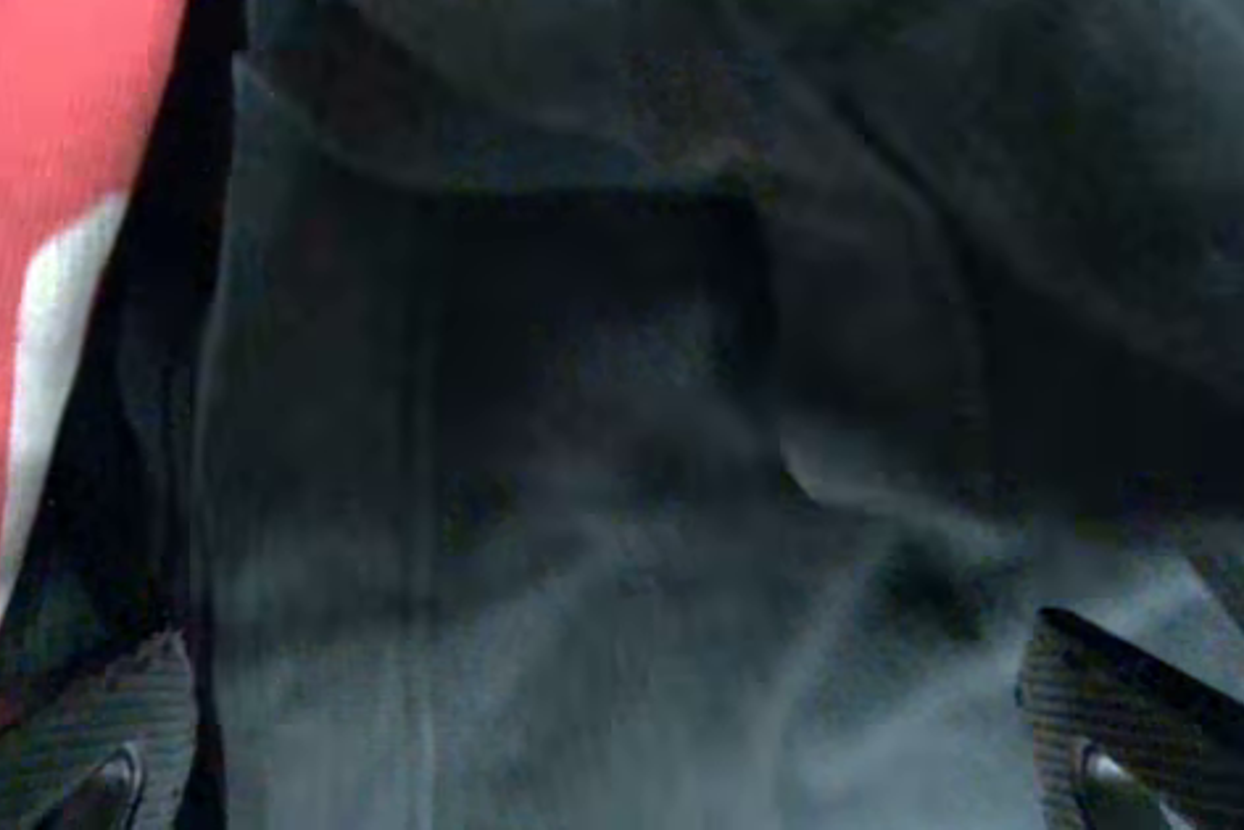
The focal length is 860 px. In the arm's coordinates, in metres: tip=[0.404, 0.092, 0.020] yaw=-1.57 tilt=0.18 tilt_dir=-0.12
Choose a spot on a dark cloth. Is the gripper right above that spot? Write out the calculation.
Dark cloth: at (639, 409)
Going straight down, the gripper lands at: (605, 659)
Gap right in the image ~ 0.004 m
Gap up in the image ~ 0.028 m
Image right, in the arm's axes = (cos(yaw), sin(yaw)) = (cos(-1.57), sin(-1.57)) = (0.001, -1.000)
Image up, in the arm's axes = (-sin(yaw), cos(yaw)) = (1.000, 0.001)
Move = gap right * image right + gap up * image up = 0.004 * (0.001, -1.000) + 0.028 * (1.000, 0.001) = (0.028, -0.004) m
Goal = tip + move = (0.404, 0.092) + (0.028, -0.004) = (0.432, 0.088) m
Distance to move = sqrt(0.028**2 + (-0.004)**2) = 0.028 m
Lined up (within 0.02 m)? 0.028 >= 0.02, so no
